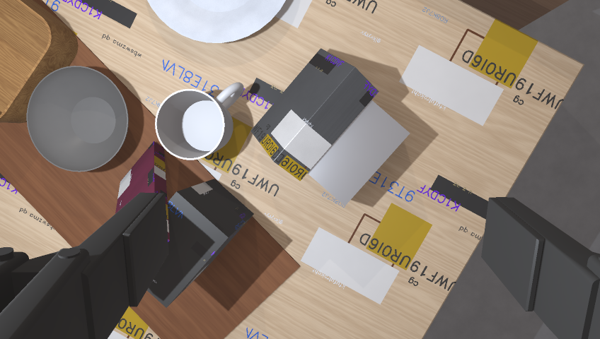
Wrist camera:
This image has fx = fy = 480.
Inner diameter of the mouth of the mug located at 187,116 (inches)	3.0
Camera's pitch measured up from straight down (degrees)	6
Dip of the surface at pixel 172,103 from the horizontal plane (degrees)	86
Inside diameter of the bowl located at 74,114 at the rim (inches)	4.9
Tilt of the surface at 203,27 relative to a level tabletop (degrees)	26
